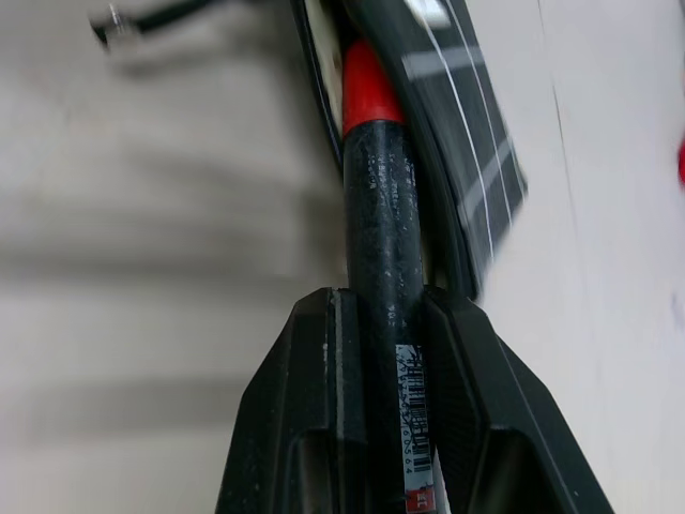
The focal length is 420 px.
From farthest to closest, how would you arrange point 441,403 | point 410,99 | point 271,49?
point 271,49
point 410,99
point 441,403

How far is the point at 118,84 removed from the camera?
0.358ft

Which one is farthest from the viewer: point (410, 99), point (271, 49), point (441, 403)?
point (271, 49)

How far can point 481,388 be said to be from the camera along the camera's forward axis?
62mm

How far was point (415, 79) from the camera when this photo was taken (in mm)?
100

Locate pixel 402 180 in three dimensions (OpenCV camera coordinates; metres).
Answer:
(0.015, -0.017, 0.095)

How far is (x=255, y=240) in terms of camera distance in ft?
0.41

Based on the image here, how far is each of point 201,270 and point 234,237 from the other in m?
0.01

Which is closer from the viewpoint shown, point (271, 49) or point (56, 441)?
point (56, 441)

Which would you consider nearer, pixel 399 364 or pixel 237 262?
pixel 399 364

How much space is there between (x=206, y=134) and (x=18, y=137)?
0.04 meters

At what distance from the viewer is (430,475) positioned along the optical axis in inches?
2.91

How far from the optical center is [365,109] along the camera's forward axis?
0.10 meters

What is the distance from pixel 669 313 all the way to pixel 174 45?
0.38 metres

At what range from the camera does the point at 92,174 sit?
10.3 cm

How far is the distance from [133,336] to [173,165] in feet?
0.15

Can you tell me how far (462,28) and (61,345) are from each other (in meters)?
0.14

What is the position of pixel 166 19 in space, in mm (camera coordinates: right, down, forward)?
(-48, -67, 117)

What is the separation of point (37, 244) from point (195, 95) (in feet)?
0.19

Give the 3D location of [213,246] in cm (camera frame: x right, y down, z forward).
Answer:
(-3.5, -0.3, 11.7)

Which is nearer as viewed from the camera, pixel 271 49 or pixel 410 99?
pixel 410 99

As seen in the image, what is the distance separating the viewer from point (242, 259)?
12.2 centimetres

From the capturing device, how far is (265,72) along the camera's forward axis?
0.443 ft
